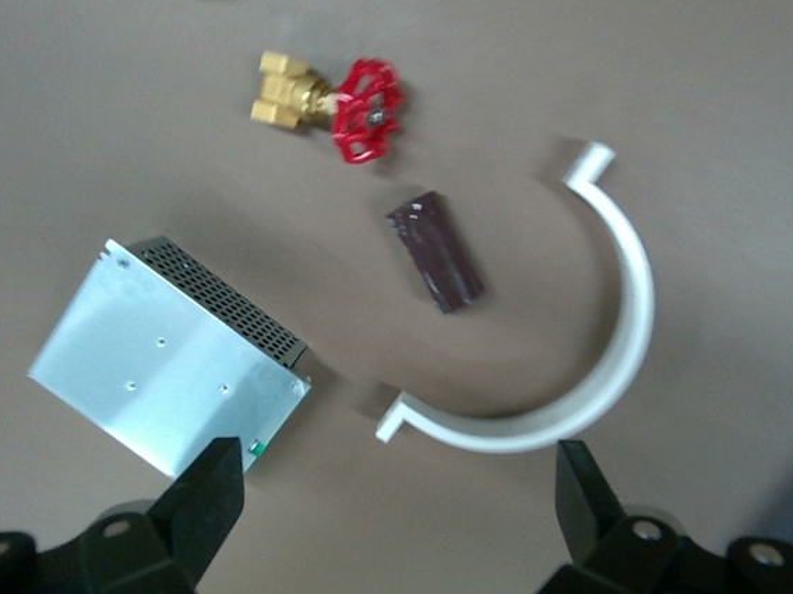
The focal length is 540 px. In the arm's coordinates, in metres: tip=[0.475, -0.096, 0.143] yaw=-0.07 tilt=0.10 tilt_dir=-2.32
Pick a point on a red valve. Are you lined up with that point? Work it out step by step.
Red valve: at (344, 99)
Going straight down, the gripper lands at: (432, 328)
Offset right in the image ≈ -0.034 m
Offset up in the image ≈ 0.123 m
Image right, in the arm's axes = (cos(yaw), sin(yaw)) = (cos(-0.07), sin(-0.07)) = (0.998, -0.070)
Image up, in the arm's axes = (-sin(yaw), cos(yaw)) = (0.070, 0.998)
Move = offset right × image right + offset up × image up = -0.034 × (0.998, -0.070) + 0.123 × (0.070, 0.998) = (-0.025, 0.125) m
New position = tip + move = (0.475, -0.096) + (-0.025, 0.125) = (0.450, 0.029) m
Length of the move = √((-0.025)² + 0.125²) = 0.127 m
Lined up (within 0.02 m)? 0.127 ≥ 0.02, so no
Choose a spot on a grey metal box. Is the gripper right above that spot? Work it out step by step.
Grey metal box: at (162, 353)
Going straight down, the gripper lands at: (432, 328)
Offset right in the image ≈ -0.142 m
Offset up in the image ≈ -0.003 m
Image right, in the arm's axes = (cos(yaw), sin(yaw)) = (cos(-0.07), sin(-0.07)) = (0.998, -0.070)
Image up, in the arm's axes = (-sin(yaw), cos(yaw)) = (0.070, 0.998)
Move = offset right × image right + offset up × image up = -0.142 × (0.998, -0.070) + (-0.003) × (0.070, 0.998) = (-0.142, 0.007) m
New position = tip + move = (0.475, -0.096) + (-0.142, 0.007) = (0.333, -0.089) m
Length of the move = √((-0.142)² + 0.007²) = 0.142 m
Lined up (within 0.02 m)? 0.142 ≥ 0.02, so no
